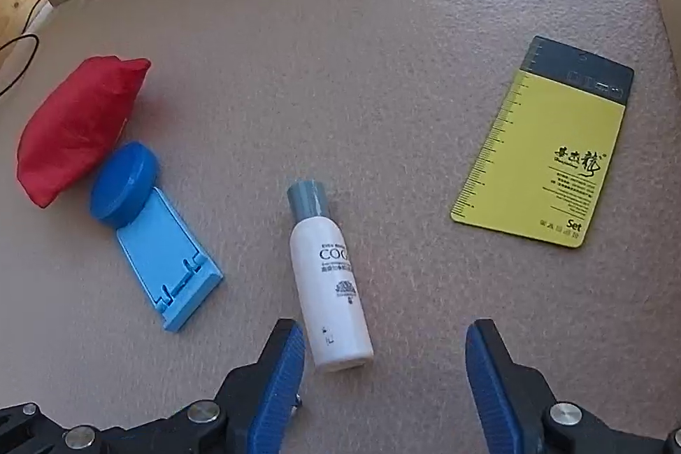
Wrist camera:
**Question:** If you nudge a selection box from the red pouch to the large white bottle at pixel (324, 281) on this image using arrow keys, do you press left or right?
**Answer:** right

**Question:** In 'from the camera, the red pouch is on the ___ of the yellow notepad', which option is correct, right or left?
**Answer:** left

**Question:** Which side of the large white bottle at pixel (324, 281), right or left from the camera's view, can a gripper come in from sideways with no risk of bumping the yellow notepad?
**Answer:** left

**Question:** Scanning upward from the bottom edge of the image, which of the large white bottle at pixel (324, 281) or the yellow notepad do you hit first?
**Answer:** the large white bottle

